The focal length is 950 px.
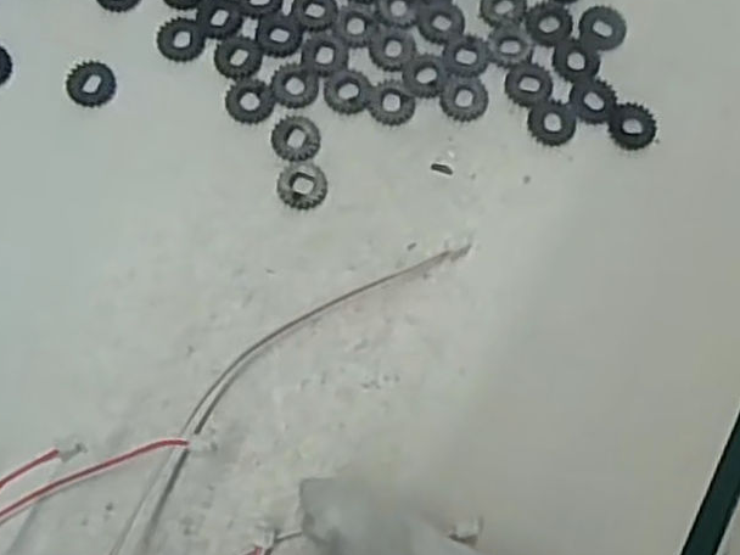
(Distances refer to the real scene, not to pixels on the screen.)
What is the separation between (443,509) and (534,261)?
5.6 centimetres

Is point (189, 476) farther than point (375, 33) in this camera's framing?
No

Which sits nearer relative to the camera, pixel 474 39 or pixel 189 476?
pixel 189 476

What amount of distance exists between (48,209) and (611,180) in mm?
124

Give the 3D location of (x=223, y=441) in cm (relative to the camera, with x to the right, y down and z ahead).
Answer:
(-3.0, 3.3, 19.5)

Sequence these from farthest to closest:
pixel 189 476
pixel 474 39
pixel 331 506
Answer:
pixel 474 39 > pixel 189 476 > pixel 331 506

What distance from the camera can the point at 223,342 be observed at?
0.200 m

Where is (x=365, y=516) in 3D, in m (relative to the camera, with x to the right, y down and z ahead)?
(-0.001, 0.042, 0.168)

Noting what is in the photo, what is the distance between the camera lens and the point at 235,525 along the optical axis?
0.190 metres

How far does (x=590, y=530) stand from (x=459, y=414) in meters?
0.036

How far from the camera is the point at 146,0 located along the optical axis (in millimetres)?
218

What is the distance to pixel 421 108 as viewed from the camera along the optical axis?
0.213 meters

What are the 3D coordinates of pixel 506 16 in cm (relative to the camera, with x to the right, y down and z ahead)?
(3.1, -6.0, 21.7)

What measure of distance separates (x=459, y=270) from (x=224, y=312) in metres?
0.051

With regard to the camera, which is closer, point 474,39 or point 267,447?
point 267,447

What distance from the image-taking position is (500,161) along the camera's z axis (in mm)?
210

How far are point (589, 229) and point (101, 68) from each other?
0.114 metres

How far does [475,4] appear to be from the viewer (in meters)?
0.218

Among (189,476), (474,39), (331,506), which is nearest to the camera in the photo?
(331,506)

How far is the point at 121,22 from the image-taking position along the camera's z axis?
0.711 ft

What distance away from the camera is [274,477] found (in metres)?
0.193

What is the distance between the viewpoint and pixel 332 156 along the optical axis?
21.1 cm

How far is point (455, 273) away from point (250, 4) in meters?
0.079
